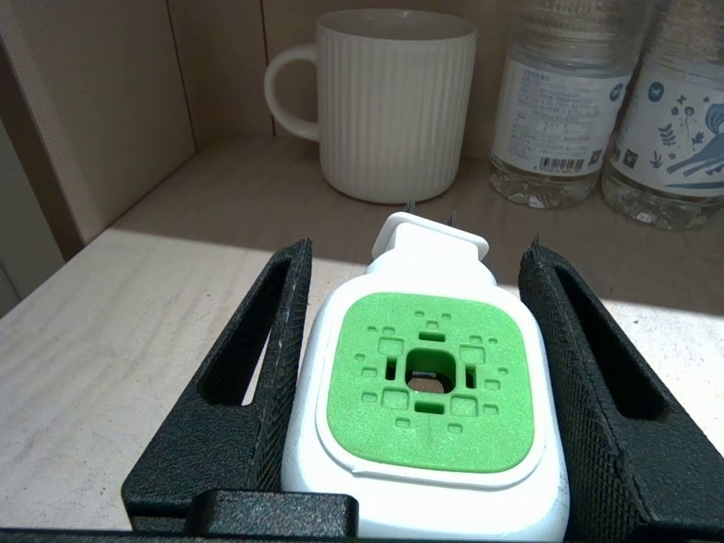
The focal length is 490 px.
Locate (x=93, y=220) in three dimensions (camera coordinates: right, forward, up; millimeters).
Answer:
(-150, 277, 28)

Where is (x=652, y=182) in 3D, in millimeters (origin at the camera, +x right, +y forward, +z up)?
(173, 287, 53)

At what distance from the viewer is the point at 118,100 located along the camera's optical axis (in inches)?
11.29

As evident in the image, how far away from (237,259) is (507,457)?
0.692 ft

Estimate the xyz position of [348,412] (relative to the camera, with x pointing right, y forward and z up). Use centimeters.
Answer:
(-0.2, 7.9, -2.3)

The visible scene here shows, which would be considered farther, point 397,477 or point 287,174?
point 287,174

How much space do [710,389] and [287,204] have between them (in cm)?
24.0

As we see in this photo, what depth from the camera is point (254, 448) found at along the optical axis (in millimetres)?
72

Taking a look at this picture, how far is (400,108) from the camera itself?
282 mm

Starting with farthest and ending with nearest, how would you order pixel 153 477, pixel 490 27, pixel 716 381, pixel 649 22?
pixel 490 27
pixel 649 22
pixel 716 381
pixel 153 477

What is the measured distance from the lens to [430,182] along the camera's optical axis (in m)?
0.32

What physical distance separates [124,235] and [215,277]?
0.231 feet

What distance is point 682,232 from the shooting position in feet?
0.97

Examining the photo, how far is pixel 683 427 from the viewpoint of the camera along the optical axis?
0.242 feet

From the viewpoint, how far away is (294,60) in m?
0.31

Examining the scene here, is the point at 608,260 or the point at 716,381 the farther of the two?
the point at 608,260

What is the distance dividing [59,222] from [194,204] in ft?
0.24

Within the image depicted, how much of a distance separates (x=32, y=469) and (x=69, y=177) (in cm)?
15.4

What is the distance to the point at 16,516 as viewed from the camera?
0.491 ft

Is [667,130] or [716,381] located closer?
[716,381]

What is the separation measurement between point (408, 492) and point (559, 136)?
267 millimetres

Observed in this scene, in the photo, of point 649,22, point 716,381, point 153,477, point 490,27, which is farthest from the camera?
point 490,27

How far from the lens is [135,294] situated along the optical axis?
23.8cm
